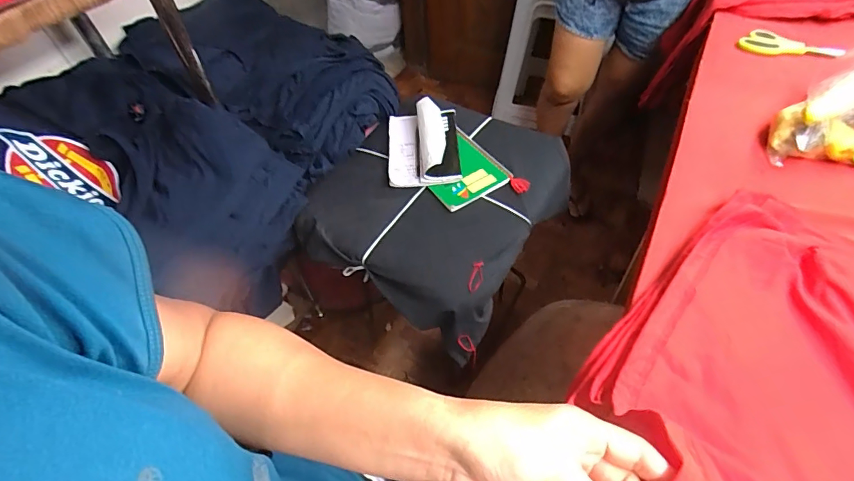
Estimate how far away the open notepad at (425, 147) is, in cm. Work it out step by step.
Edge pixels: (424, 96), (424, 186)
Real size across the line of sight ~ 18.2 cm
Size in pixels = 186 - 96 = 90 px
Focal length ~ 430 px
Depth = focal length * real size / size in pixels = 430 * 18.2 / 90 = 87.0 cm
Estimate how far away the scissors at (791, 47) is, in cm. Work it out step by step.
Edge pixels: (747, 33), (840, 57)
Real size across the line of sight ~ 15.9 cm
Size in pixels = sqrt((840 - 747)**2 + (57 - 33)**2) = 96 px
Depth = focal length * real size / size in pixels = 430 * 15.9 / 96 = 71.2 cm
